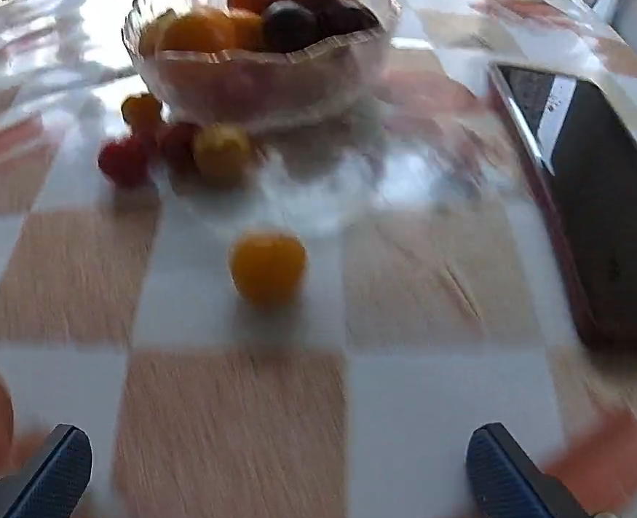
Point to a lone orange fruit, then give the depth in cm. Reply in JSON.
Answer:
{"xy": [266, 269], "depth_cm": 12.5}

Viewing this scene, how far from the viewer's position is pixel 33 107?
218 millimetres

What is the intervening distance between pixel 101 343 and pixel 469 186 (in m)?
0.147

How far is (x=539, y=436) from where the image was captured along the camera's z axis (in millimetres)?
113

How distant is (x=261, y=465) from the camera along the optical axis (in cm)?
10.9

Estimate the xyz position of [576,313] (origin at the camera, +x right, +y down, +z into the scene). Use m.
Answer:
(0.088, 0.016, 0.133)

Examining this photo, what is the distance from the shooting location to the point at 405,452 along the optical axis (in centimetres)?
11.1

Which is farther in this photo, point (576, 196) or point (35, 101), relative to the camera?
point (35, 101)

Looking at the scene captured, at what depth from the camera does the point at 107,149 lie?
16.3 centimetres

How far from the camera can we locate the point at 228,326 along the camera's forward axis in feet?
0.440

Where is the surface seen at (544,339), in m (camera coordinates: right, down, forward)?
(0.074, 0.024, 0.132)

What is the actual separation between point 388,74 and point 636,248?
0.482 ft

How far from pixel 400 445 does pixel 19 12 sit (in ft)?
1.700

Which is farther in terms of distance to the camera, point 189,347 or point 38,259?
point 38,259

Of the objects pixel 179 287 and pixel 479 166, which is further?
pixel 479 166

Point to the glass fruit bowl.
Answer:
[263,57]

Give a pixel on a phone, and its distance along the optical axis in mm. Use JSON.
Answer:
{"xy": [604, 213], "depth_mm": 154}

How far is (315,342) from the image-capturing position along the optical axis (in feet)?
0.430

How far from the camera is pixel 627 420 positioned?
11.4 cm

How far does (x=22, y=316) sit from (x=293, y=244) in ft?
0.333
